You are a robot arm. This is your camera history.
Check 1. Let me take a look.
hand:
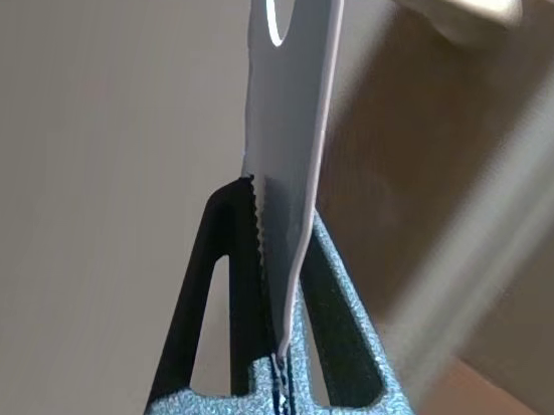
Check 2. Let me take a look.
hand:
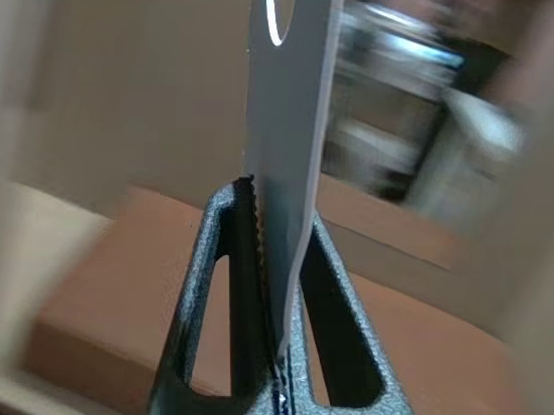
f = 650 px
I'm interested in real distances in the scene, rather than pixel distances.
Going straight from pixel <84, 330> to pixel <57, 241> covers 32.7 cm.
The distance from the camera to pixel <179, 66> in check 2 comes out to 107.1 cm.
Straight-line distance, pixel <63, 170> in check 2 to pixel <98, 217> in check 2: 10.7 cm.
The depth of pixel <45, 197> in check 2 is 115.0 cm.
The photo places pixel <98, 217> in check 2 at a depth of 116.1 cm.
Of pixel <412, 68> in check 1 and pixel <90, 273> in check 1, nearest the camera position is pixel <412, 68> in check 1.
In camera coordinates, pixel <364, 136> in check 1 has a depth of 33.1 cm.
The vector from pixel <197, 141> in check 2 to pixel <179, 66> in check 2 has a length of 12.7 cm.
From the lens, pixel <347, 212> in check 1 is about 33.9 cm away.
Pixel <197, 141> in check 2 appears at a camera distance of 111.2 cm.
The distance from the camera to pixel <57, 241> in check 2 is 104.7 cm.
